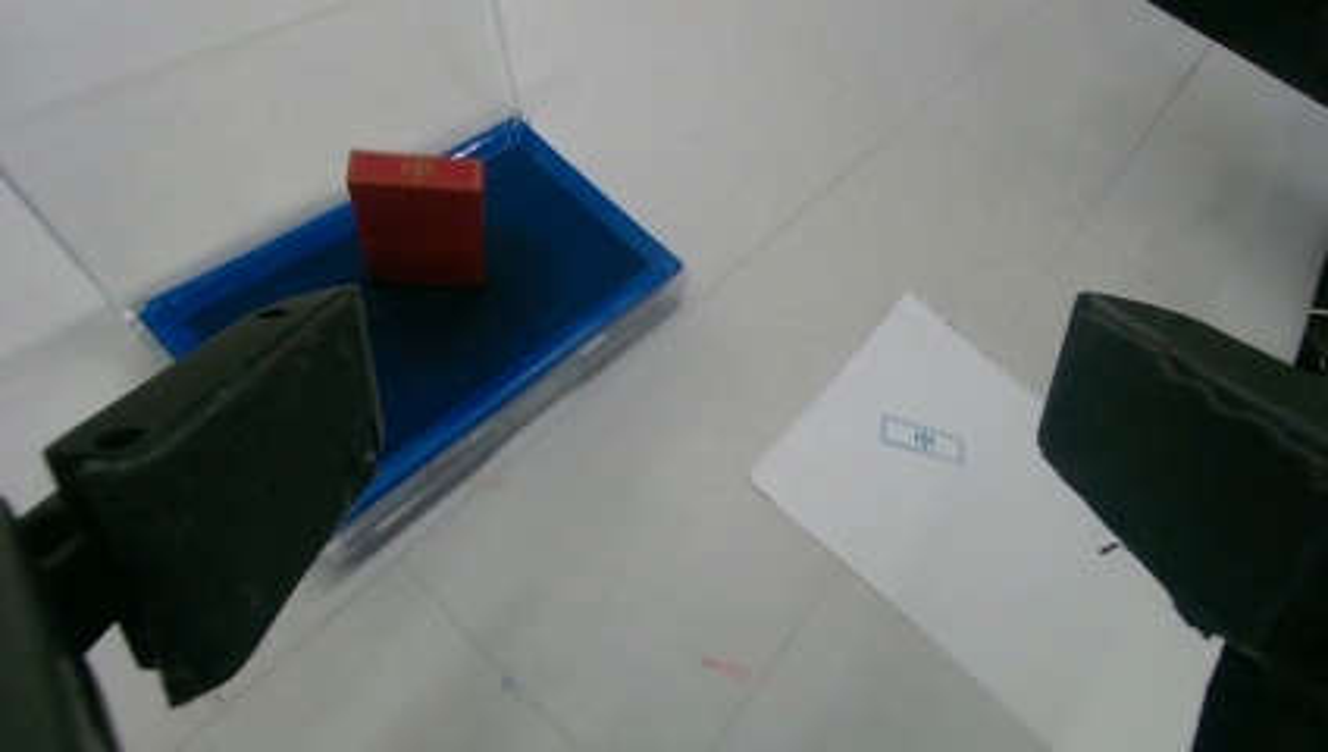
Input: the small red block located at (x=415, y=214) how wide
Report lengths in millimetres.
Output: 32 millimetres
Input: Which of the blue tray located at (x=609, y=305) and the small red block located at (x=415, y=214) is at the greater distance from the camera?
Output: the blue tray
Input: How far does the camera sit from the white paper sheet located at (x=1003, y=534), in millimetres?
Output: 220 millimetres
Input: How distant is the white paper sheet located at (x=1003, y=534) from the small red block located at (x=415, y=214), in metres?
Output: 0.20 metres
